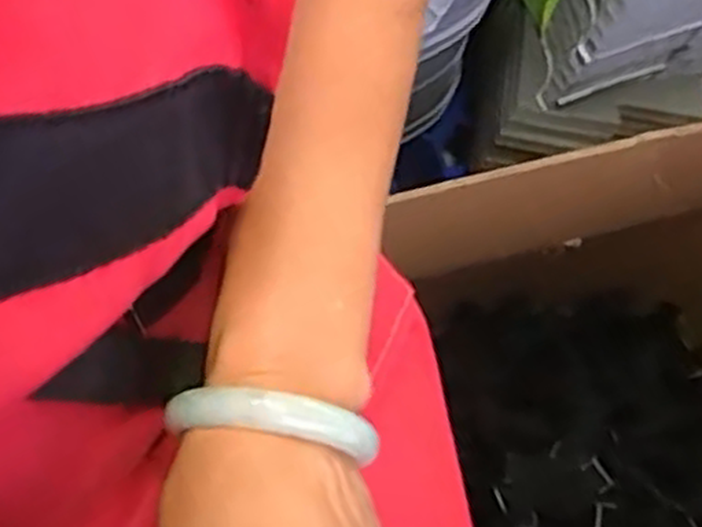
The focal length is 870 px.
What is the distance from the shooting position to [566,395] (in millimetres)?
922

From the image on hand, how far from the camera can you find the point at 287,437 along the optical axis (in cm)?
25.6

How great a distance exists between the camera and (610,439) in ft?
2.895

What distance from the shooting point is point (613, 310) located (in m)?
1.067

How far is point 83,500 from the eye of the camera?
303 mm

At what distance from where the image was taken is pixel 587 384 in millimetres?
926

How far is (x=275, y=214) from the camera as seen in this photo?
0.287 metres

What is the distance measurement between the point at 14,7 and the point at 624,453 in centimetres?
80.8

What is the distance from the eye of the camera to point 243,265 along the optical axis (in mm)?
284

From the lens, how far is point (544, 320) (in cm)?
100.4

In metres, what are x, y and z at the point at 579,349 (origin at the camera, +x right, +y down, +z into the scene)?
(0.246, 0.096, 0.969)

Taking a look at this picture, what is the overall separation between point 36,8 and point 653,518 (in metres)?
0.803

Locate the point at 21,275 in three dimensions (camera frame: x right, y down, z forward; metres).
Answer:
(-0.081, 0.003, 0.207)

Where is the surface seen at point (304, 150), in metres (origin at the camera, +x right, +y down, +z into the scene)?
(-0.016, -0.037, 0.293)

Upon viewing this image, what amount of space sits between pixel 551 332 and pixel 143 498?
2.379ft

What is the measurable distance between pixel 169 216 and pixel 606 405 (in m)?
0.745
